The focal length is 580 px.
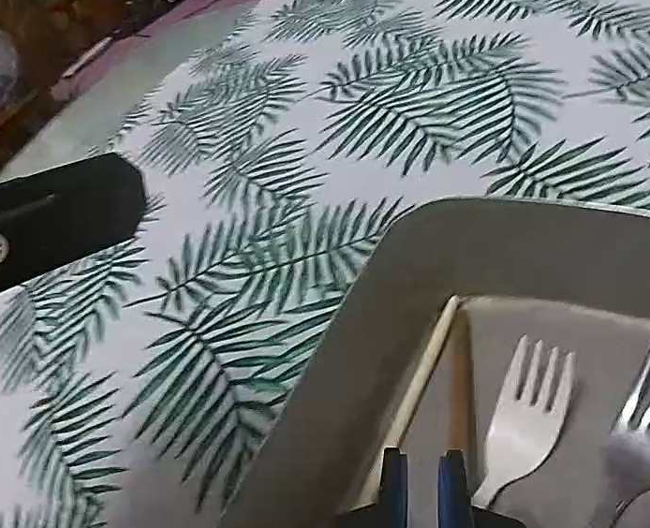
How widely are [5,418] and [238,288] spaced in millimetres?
181

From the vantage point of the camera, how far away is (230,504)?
0.496 feet

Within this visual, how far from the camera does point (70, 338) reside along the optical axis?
0.345m

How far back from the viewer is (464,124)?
13.28 inches

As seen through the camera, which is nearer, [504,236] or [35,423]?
[504,236]

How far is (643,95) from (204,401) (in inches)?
11.67

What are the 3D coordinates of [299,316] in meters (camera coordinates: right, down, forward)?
(-0.012, 0.025, 0.274)

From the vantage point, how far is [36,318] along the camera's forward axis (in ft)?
1.260

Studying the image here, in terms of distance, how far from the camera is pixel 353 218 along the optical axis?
0.310 meters

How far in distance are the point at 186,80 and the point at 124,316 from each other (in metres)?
0.363

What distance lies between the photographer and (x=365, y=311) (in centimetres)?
19.7

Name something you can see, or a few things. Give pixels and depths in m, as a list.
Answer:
- metal fork [646, 434]: 0.163 m
- pale fork [520, 417]: 0.180 m
- palm-print tablecloth [421, 90]: 0.387 m
- steel tray [272, 445]: 0.164 m

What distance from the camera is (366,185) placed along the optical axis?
327 millimetres

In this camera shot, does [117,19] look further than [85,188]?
Yes

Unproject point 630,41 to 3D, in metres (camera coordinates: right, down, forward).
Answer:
(0.208, -0.165, 0.346)

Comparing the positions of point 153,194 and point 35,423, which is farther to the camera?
point 153,194

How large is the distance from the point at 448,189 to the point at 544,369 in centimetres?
13.7

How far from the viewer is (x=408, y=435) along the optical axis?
202mm
